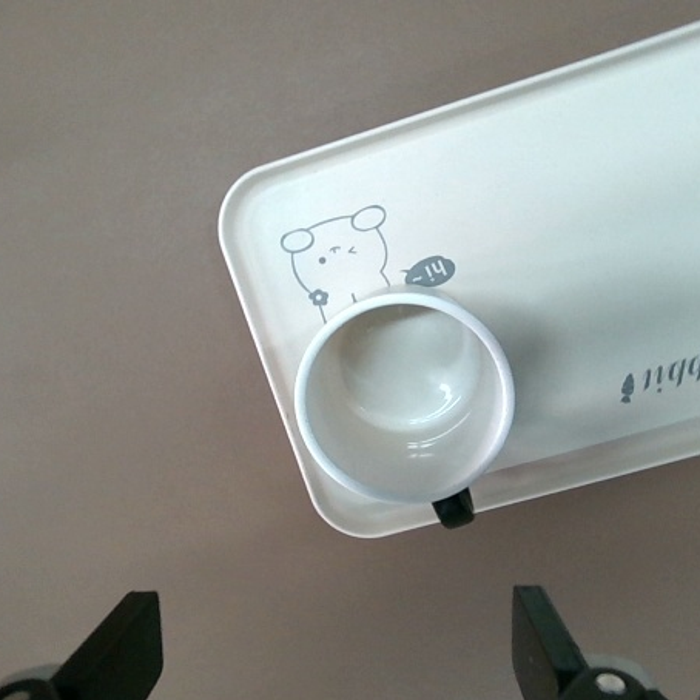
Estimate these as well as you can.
> Give me the width of the cup, please.
A. 32.5 centimetres
B. 17.5 centimetres
C. 5.1 centimetres
D. 9.5 centimetres
D
> Tell me the distance from the viewpoint to the cup.
A. 34.2 centimetres
B. 144.7 centimetres
C. 70.4 centimetres
D. 297.4 centimetres
A
> Taking depth into account, what's the distance between the tray at [617, 204] and the cup at [406, 384]?
A. 22.6 centimetres
B. 6.5 centimetres
C. 14.9 centimetres
D. 9.9 centimetres
C
> How far off is the tray from whoever took this picture?
A. 20.0 centimetres
B. 31.6 centimetres
B
